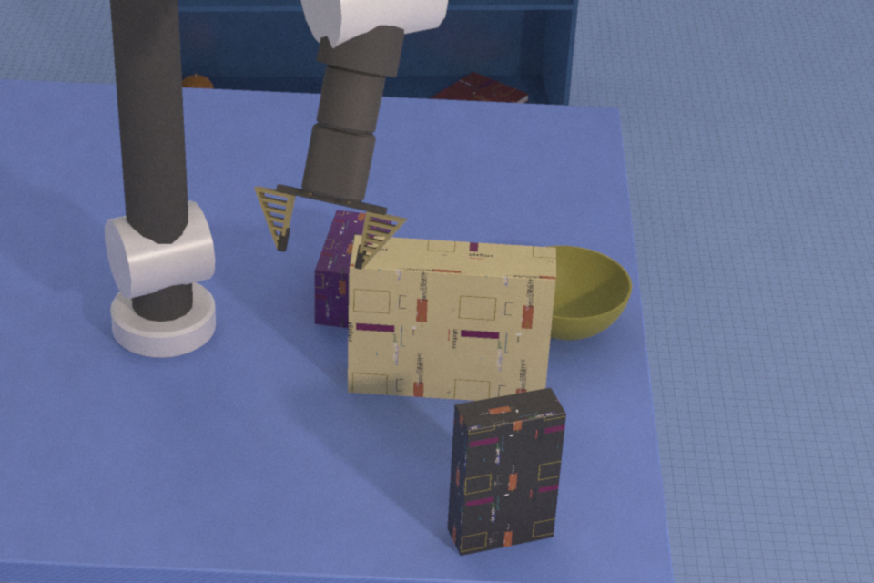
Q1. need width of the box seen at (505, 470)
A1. About 0.11 metres

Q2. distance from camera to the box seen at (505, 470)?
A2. About 1.74 metres

